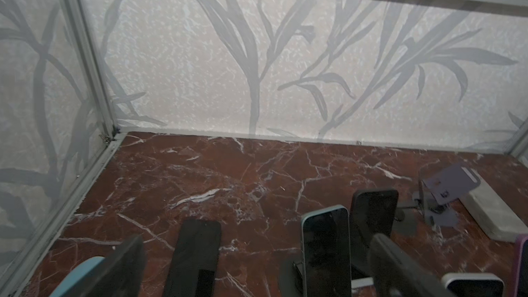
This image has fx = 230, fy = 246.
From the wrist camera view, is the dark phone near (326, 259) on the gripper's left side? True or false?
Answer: false
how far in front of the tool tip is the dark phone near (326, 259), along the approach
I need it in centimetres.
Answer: The forward distance from the fingertips along the approach axis to the dark phone near (326, 259) is 13.0 cm.
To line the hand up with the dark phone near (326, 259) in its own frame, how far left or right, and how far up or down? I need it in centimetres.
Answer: To center the dark phone near (326, 259) on the tool axis, the gripper moves 9.1 cm to the right and 20.6 cm down.
